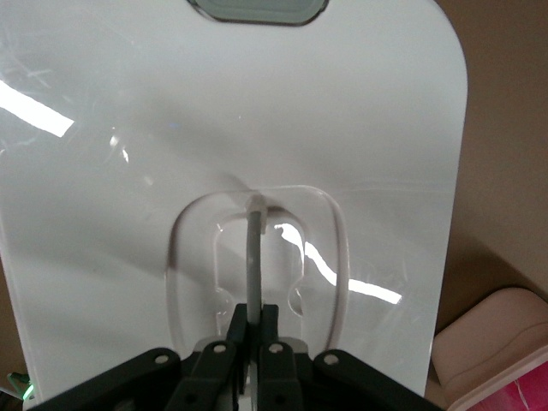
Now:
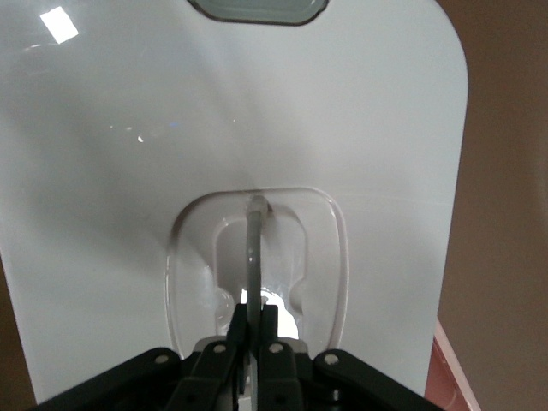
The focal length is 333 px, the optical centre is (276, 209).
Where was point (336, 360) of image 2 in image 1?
on the gripper
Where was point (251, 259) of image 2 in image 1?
moved
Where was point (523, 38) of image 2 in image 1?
out of view
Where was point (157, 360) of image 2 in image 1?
on the gripper
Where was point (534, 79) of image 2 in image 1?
out of view
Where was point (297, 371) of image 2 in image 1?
on the gripper
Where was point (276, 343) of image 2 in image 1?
on the gripper
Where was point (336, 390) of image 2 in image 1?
on the gripper
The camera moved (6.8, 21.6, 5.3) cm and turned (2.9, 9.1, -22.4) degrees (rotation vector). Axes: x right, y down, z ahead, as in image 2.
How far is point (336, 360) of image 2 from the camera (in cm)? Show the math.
Same point in image 1: it moves with the camera, so can't triangulate
Depth by eye ~ 10.8 cm
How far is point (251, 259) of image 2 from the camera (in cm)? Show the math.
Same point in image 1: it moved, so can't triangulate
Depth by eye ~ 16.5 cm
